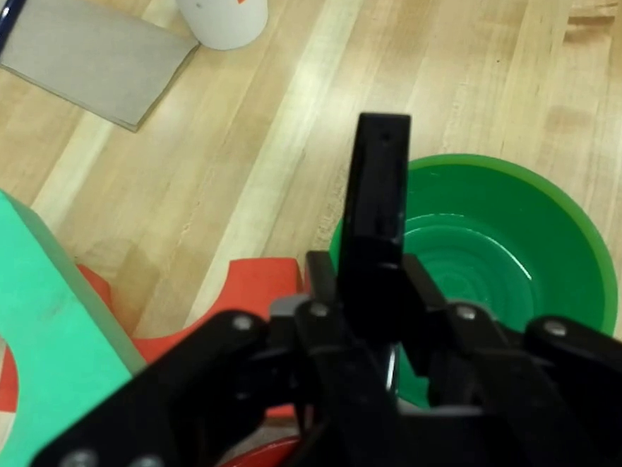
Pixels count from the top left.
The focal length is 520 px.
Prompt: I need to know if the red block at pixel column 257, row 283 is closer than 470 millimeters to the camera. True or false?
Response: true

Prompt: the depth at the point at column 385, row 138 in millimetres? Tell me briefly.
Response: Looks like 162 millimeters.

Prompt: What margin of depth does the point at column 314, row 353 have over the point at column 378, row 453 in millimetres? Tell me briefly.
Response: Roughly 28 millimeters farther from the camera.

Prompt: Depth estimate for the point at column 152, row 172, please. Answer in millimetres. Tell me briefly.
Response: Approximately 336 millimeters.

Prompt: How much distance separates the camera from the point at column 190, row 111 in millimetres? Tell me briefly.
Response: The point at column 190, row 111 sits about 351 millimeters away.

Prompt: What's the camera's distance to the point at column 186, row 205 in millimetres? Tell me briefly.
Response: It's 324 millimeters away.

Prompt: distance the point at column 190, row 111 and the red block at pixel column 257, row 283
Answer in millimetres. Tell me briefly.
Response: I get 154 millimeters.

